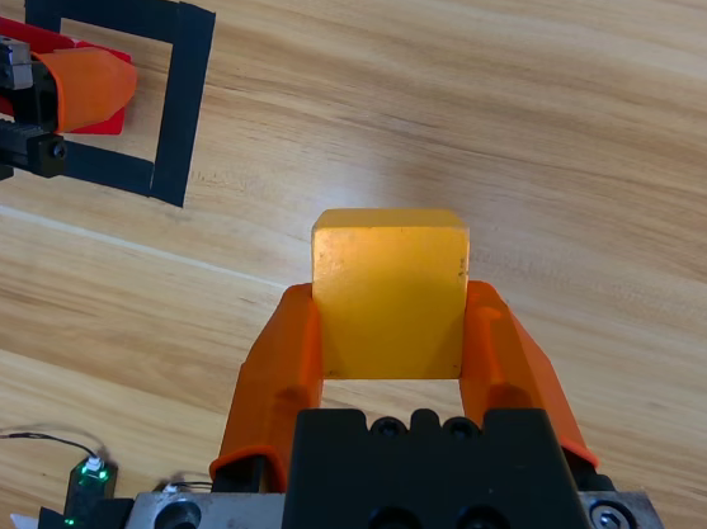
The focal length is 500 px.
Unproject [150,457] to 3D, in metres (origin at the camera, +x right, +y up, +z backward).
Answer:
(-0.131, -0.124, -0.320)

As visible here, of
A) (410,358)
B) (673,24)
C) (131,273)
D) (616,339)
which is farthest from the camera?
(131,273)

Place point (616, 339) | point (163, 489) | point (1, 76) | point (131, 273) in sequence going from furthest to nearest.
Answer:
point (163, 489) > point (131, 273) > point (616, 339) > point (1, 76)

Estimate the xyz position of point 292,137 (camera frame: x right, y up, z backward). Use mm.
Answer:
(-32, 66, -263)

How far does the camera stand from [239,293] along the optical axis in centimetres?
28.6

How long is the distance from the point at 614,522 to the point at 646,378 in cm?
22.6

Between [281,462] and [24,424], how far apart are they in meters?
0.319

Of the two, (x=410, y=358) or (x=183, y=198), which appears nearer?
(x=410, y=358)

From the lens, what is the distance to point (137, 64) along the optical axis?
26.5cm

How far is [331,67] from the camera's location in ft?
0.828

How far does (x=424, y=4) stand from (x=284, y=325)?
19.1 centimetres

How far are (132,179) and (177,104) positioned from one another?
4.9cm

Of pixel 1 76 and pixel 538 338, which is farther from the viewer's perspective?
pixel 538 338

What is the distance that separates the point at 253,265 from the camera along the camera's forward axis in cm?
28.1

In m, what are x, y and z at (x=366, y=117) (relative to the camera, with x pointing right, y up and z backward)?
(0.007, 0.075, -0.255)

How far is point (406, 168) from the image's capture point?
25.8 centimetres

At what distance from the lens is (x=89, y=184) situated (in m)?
0.284

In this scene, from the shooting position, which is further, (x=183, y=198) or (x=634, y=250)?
(x=183, y=198)

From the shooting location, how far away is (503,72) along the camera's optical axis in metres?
0.242

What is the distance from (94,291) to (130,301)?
2.3 centimetres

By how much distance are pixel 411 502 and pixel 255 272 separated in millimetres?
226

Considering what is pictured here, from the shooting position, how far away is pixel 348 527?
6.4 cm

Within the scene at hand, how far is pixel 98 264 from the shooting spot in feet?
0.965
